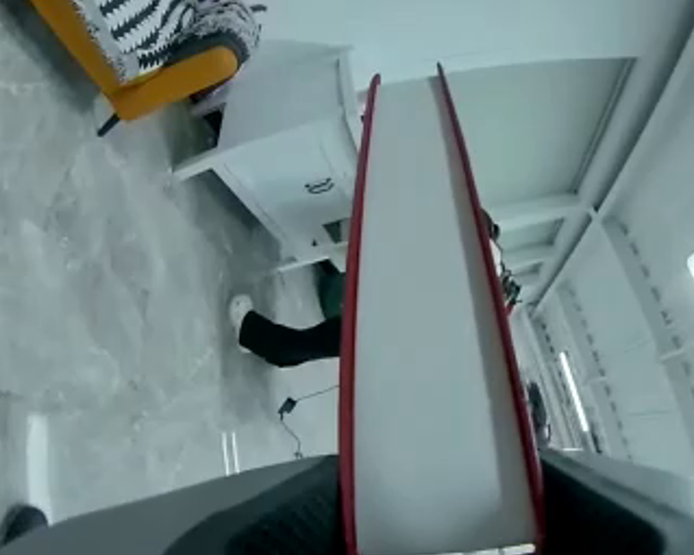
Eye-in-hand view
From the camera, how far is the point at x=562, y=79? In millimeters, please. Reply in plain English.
Looking through the camera, the point at x=562, y=79 is about 1599 millimeters away.
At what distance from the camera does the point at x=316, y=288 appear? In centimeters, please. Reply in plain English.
Along the camera's viewing axis, the point at x=316, y=288 is 280.3 centimeters out.
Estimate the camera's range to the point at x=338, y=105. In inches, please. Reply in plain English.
In camera coordinates, the point at x=338, y=105 has a depth of 48.0 inches.
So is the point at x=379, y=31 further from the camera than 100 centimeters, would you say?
Yes
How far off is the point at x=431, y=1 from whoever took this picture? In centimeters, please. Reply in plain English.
The point at x=431, y=1 appears at a camera distance of 118.5 centimeters.
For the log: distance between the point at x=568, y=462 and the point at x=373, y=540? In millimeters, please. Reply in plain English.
The Euclidean distance from the point at x=568, y=462 to the point at x=373, y=540 measures 53 millimeters.
